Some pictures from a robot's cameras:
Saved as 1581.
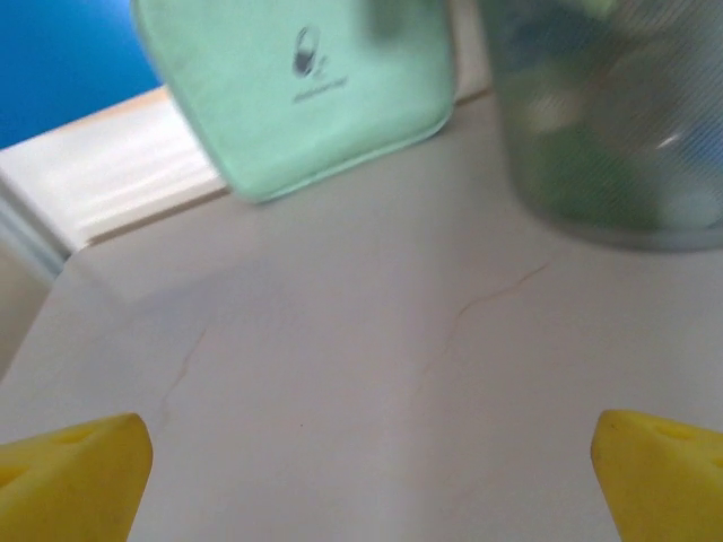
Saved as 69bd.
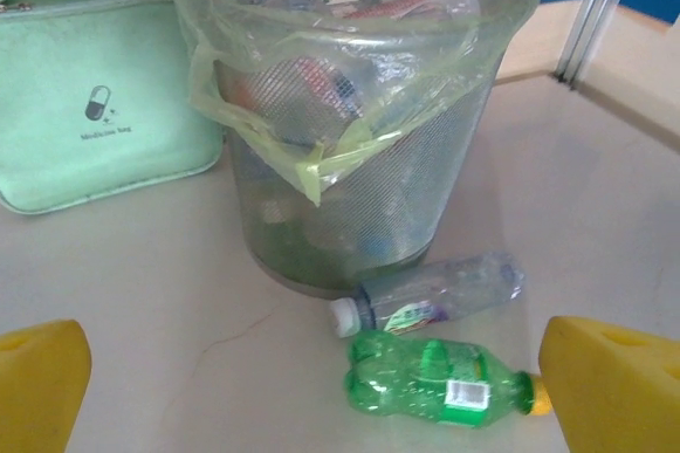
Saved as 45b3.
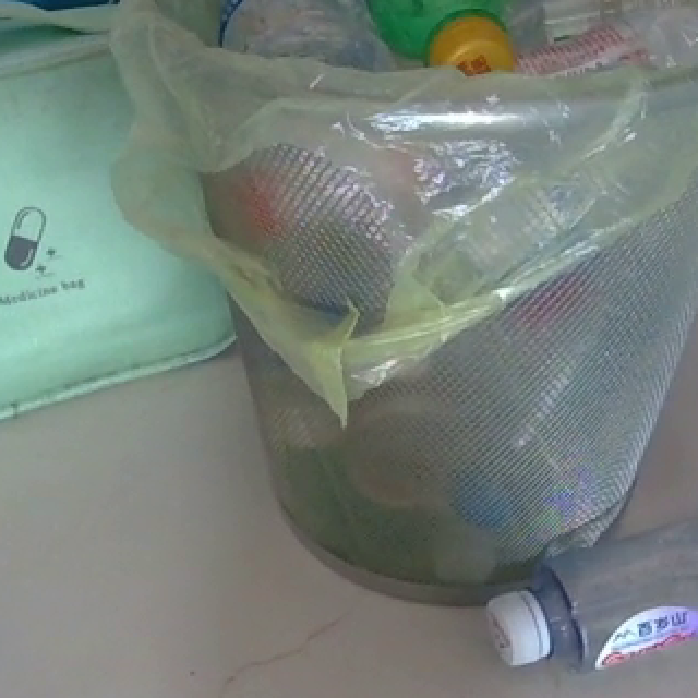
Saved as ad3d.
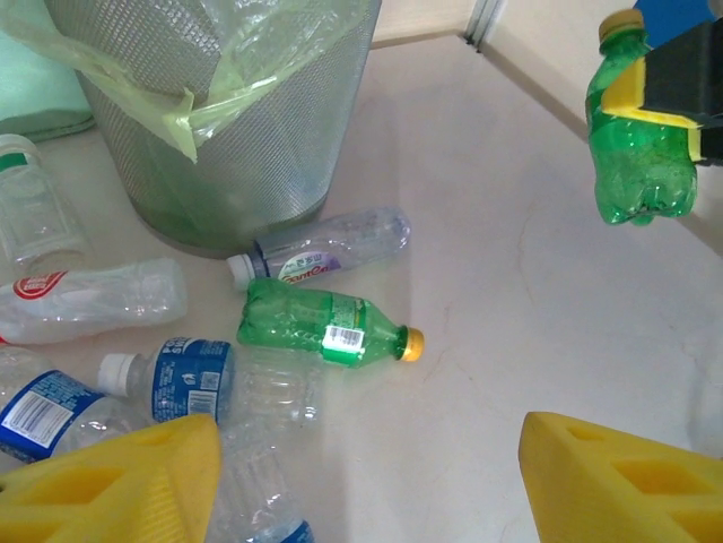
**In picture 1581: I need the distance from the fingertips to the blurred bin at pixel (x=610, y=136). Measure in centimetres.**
23.5

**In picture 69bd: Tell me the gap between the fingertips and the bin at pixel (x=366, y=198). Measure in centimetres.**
26.5

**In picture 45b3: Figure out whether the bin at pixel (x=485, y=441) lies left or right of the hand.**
right

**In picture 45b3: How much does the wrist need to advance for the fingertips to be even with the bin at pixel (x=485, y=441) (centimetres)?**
24.6

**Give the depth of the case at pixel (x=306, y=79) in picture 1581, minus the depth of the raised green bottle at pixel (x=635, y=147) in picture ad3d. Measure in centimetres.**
10.6

